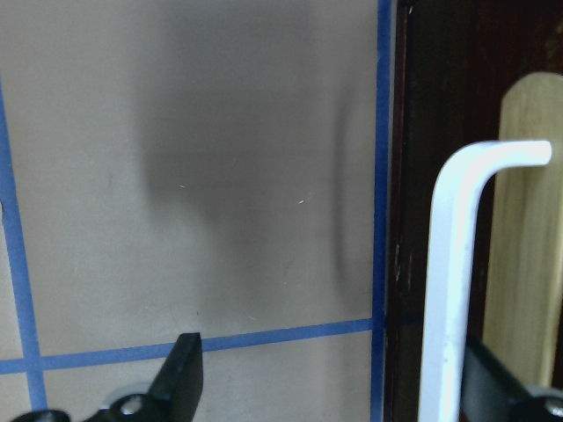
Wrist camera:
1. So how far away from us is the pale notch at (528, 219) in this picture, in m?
~0.152 m
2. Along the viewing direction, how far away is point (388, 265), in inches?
~11.9 in
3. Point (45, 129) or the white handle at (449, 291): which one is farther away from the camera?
point (45, 129)
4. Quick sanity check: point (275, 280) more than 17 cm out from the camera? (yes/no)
yes
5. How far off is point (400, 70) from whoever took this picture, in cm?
~27.3 cm
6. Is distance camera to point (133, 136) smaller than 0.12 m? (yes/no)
no
